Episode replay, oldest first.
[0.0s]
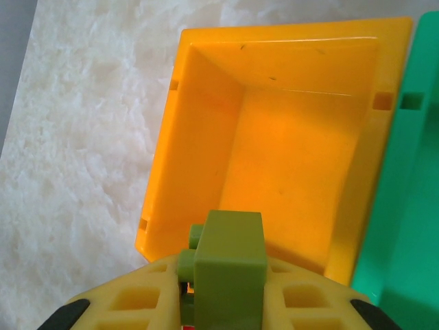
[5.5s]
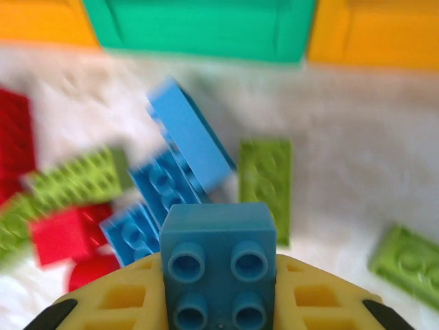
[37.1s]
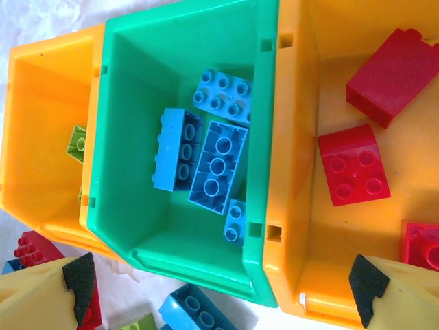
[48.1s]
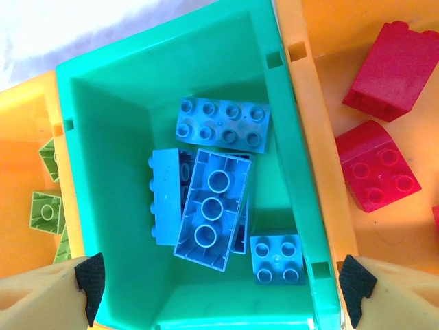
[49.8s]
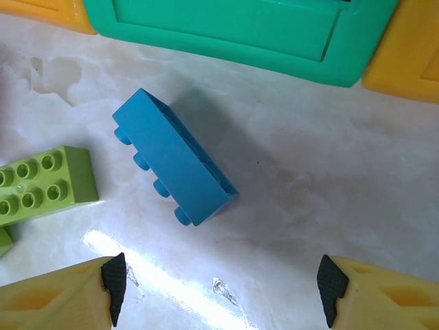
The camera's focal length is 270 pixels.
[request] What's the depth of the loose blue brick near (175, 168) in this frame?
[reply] 115 mm.
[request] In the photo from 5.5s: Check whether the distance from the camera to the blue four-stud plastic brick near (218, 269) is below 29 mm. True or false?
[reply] False.
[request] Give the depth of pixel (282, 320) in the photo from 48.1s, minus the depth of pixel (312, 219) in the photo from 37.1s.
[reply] -37 mm.
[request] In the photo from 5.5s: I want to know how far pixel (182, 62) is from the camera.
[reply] 187 mm.
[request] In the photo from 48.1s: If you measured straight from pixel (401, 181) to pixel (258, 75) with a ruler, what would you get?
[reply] 109 mm.
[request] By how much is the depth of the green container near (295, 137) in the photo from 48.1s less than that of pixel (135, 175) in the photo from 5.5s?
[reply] 55 mm.
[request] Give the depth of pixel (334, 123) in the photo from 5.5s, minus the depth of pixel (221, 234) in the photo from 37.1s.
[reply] -51 mm.
